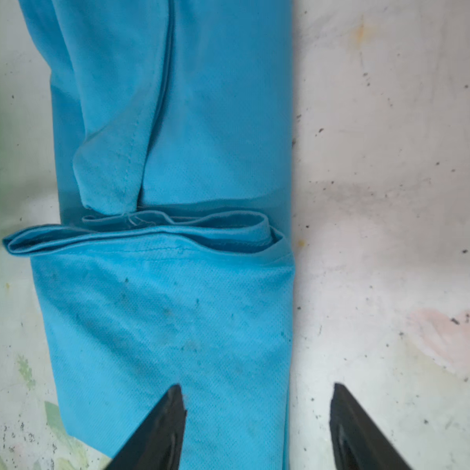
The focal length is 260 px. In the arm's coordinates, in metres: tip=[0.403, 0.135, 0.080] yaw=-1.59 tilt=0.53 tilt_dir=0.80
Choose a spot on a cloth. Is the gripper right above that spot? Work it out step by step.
Cloth: pixel (163, 266)
Where the gripper would land: (292, 336)
Offset right in the image: about -0.085 m
Offset up in the image: about 0.030 m
Image right, in the arm's axes = (cos(yaw), sin(yaw)) = (cos(-1.59), sin(-1.59)) = (-0.019, -1.000)
Image up, in the arm's axes = (-sin(yaw), cos(yaw)) = (1.000, -0.019)
Move = offset right * image right + offset up * image up = -0.085 * (-0.019, -1.000) + 0.030 * (1.000, -0.019) = (0.032, 0.084) m
Goal = tip + move = (0.403, 0.135) + (0.032, 0.084) = (0.435, 0.219) m
Distance to move = sqrt(0.032^2 + 0.084^2) = 0.090 m
Lined up (within 0.02 m)? 0.090 >= 0.02, so no
